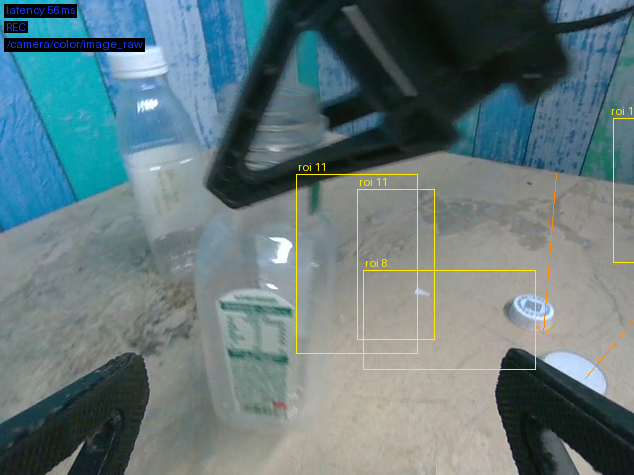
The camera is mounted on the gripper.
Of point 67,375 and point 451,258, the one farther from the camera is point 451,258.
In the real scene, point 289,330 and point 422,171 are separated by forty-five centimetres, point to point.
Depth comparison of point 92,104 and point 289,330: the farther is point 92,104.
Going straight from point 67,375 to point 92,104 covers forty centimetres.
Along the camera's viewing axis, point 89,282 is thirty-seven centimetres out.
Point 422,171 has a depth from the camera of fifty-six centimetres.
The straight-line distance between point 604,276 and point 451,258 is fourteen centimetres.
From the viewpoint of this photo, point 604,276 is thirty-five centimetres away.
